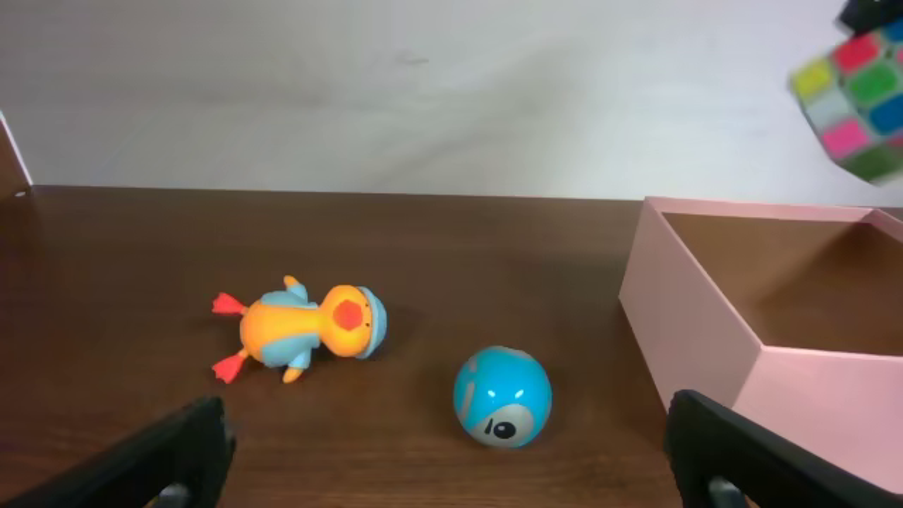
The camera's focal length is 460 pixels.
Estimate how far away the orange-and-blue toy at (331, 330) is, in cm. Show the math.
True size ~ 10.0 cm
Edge pixels: (240, 330), (385, 330)
Size in pixels = 385 - 240 = 145 px
Distance = focal length * true size / size in pixels = 460 * 10.0 / 145 = 31.7 cm
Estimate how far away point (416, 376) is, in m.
0.335
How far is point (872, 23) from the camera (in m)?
0.222
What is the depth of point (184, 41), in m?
0.526
